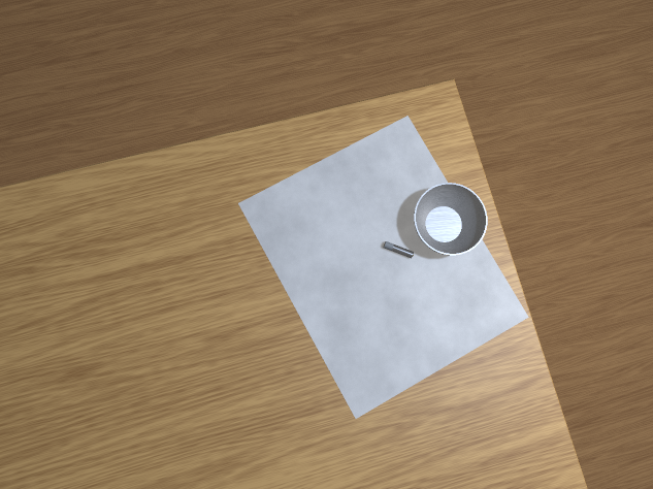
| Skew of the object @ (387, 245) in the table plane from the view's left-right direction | 21 deg |
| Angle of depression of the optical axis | 80 deg |
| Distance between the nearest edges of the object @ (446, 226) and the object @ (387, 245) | 0.023 metres |
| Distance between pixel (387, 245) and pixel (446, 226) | 0.095 metres |
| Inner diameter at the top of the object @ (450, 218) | 0.101 metres |
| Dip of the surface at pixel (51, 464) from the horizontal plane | 0 deg |
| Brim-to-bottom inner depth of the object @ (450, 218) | 0.039 metres |
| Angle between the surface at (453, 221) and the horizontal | 0 deg |
